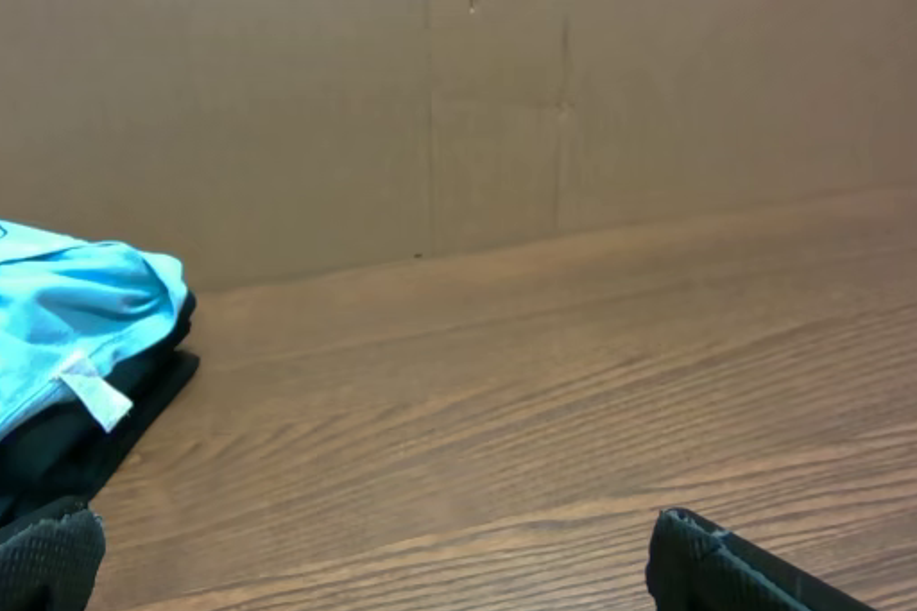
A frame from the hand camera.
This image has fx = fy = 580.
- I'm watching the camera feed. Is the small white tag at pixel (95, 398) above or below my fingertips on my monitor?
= above
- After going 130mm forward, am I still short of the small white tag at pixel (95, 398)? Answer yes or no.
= yes
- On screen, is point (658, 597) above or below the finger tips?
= below
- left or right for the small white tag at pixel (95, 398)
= left
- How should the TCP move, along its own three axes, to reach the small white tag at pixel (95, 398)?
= left: 170mm, down: 122mm and forward: 223mm
